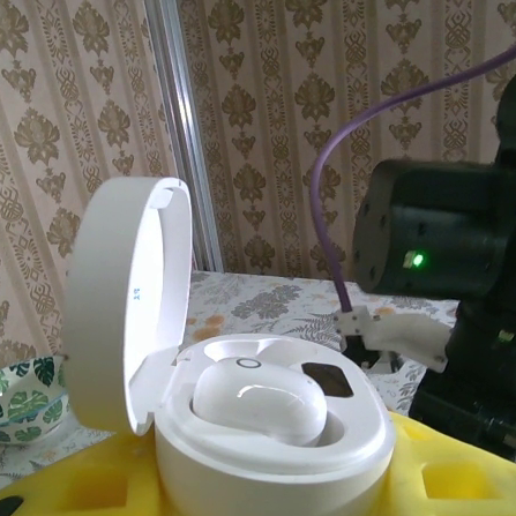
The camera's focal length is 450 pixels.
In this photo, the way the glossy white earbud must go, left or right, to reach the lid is left.
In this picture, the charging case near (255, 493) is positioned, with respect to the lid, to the right.
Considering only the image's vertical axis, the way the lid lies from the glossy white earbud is up.
